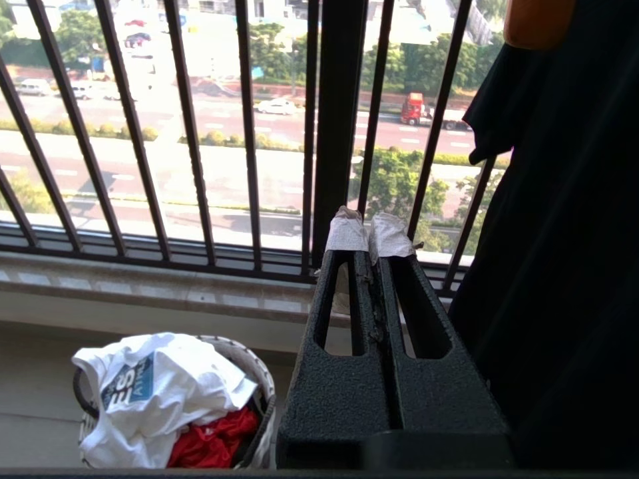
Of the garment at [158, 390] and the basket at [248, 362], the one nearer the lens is the garment.
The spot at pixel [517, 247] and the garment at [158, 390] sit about 67.1 centimetres from each other.
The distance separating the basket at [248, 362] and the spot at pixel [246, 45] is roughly 65.3 centimetres.
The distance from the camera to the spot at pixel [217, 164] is 101.8 centimetres.
